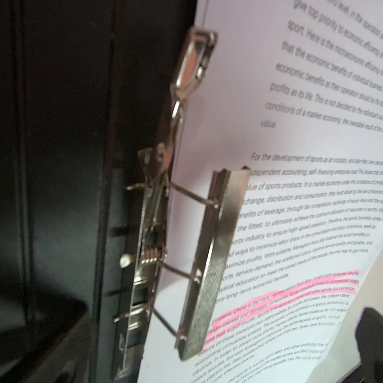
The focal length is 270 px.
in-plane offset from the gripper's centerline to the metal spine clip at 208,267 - 0.3 centimeters left, 2.7 centimeters up
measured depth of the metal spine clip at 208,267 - 8.2 centimeters
